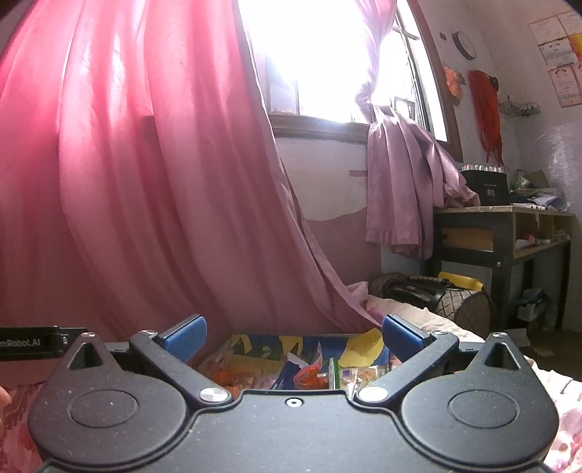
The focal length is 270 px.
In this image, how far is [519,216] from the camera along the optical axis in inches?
24.44

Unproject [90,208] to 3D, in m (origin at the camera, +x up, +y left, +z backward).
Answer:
(0.093, 0.441, -0.465)

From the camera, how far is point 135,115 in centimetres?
56.7

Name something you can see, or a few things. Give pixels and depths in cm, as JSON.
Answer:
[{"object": "snack packets", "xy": [313, 375], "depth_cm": 37.9}]

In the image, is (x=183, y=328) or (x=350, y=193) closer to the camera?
(x=183, y=328)

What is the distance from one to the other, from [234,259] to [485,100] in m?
1.505

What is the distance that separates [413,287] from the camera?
2.219ft

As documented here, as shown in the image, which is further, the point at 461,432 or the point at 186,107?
the point at 186,107

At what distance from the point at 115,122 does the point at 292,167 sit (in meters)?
0.516

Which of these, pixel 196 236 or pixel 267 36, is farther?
pixel 267 36

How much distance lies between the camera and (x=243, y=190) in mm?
616

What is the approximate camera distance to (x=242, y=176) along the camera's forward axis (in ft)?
2.021

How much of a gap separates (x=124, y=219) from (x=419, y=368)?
0.640 m

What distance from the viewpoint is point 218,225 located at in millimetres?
576

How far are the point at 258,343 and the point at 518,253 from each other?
2.635 ft

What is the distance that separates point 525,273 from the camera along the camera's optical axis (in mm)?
1323

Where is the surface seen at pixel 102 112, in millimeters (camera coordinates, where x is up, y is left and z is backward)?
(337, 464, -474)

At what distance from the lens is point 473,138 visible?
1073 mm
